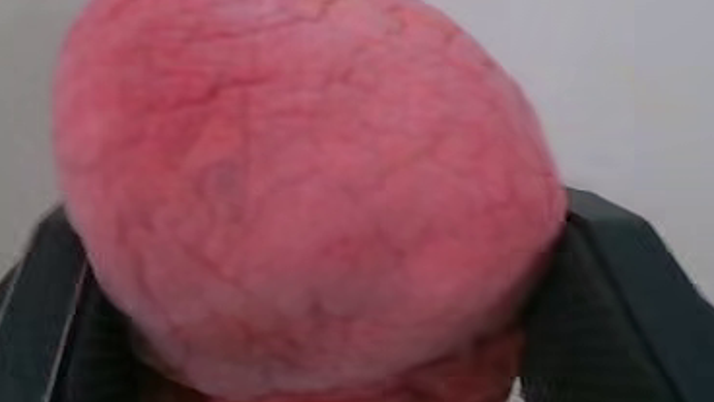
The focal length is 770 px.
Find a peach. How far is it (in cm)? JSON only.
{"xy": [301, 179], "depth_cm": 6.4}
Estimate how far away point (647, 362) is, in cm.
6.1
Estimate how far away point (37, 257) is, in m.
0.070
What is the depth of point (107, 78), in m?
0.069
